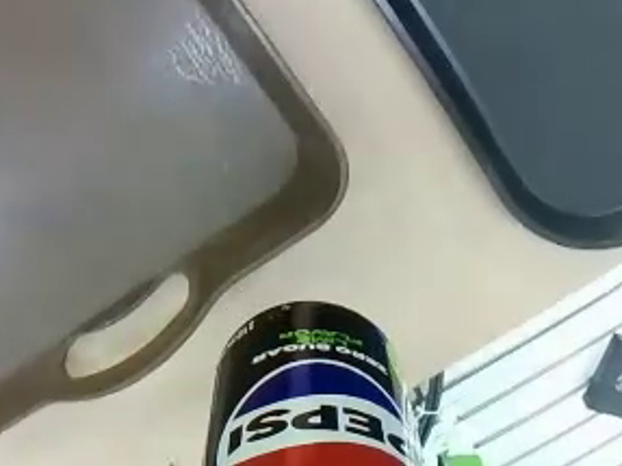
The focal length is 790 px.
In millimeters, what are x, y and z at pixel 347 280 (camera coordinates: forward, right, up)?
(393, 19, -24)

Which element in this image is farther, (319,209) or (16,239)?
(16,239)

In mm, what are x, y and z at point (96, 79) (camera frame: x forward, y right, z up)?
(359, -101, 74)

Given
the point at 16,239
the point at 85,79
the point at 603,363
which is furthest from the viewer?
the point at 603,363

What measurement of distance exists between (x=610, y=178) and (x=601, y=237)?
0.097ft

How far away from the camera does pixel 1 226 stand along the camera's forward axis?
384 mm

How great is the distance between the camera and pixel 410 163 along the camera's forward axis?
0.374 meters

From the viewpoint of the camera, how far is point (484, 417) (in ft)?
1.910

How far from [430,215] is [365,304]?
0.185 feet

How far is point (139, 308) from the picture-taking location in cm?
39.6

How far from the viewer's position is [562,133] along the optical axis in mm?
366

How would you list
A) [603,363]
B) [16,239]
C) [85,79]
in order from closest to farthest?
[85,79] < [16,239] < [603,363]

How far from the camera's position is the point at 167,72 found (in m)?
0.357

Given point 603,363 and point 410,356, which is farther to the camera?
point 603,363

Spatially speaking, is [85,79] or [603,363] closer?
[85,79]

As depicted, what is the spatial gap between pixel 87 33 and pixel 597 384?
438 mm

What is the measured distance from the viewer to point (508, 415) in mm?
581

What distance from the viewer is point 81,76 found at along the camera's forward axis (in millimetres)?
358

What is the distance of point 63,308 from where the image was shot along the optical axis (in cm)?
39.9

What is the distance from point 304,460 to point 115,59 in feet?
0.814

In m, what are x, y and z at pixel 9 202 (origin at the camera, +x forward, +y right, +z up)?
(0.380, -0.153, 0.016)

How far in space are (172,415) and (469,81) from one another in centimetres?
23.8

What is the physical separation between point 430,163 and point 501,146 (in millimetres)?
36
